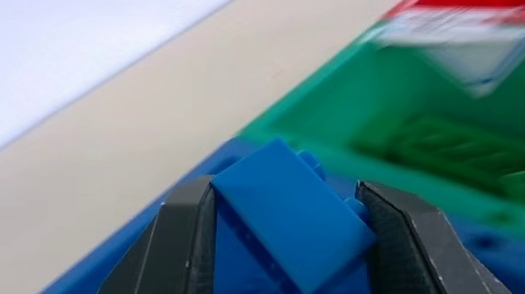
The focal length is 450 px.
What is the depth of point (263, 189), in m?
0.095
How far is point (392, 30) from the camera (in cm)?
25.7
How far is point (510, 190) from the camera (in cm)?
21.2
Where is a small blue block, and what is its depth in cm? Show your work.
Position in the image: (294, 216)
Edge pixels: (251, 247), (328, 187)
Span in pixels = sqrt((328 - 251)^2 + (247 - 187)^2) = 98 px
True span: about 2.0 cm
Depth = focal length * true span / span in pixels = 450 * 2.0 / 98 = 9.2 cm
